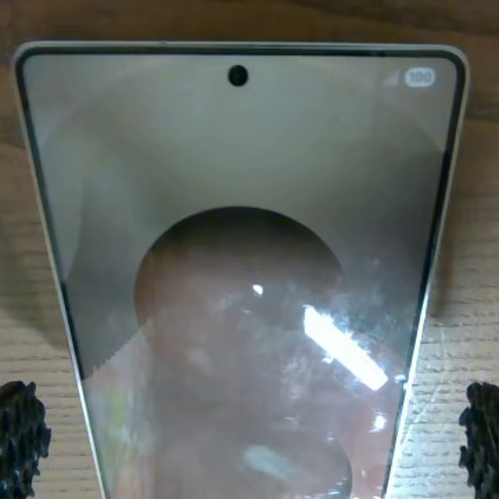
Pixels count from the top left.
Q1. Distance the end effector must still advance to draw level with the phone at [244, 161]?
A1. 12 mm

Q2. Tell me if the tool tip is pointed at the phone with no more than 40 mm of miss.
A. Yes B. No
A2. B

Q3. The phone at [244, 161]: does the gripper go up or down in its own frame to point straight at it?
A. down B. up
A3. B

